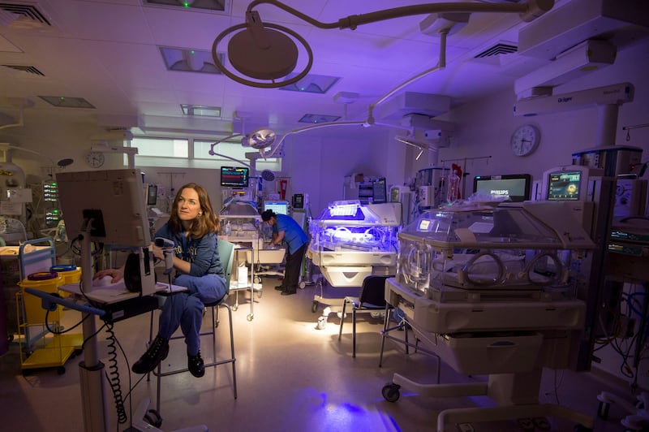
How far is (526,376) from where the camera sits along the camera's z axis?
2111 mm

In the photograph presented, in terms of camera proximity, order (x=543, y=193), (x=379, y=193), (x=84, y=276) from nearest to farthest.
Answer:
(x=84, y=276) → (x=543, y=193) → (x=379, y=193)

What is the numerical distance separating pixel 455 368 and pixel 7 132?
27.3ft

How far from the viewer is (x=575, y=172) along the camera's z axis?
2.22m

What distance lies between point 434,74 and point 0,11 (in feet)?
13.0

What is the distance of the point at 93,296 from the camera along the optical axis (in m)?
1.49

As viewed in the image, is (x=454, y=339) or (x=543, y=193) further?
(x=543, y=193)

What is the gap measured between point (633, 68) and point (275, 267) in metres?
5.31

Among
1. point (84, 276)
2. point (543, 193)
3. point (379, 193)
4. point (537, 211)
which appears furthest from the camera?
point (379, 193)

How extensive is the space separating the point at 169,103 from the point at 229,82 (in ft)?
5.65

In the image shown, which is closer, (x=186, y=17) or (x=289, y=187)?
(x=186, y=17)

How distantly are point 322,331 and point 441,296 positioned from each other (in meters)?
2.10

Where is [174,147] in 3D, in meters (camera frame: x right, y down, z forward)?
(-3.51, -1.61, 7.80)

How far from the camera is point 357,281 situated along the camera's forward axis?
371 cm

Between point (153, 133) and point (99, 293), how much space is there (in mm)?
6716

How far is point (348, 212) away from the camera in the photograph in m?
4.09

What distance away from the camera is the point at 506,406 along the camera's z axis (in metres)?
2.06

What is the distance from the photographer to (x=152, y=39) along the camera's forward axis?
313 cm

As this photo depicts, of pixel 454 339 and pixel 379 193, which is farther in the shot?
pixel 379 193

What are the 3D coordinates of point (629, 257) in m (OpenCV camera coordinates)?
(1.99, 0.27, 2.17)

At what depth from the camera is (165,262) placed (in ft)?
5.95

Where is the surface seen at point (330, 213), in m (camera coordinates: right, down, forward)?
(0.08, -0.03, 4.11)

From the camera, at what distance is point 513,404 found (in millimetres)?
2098
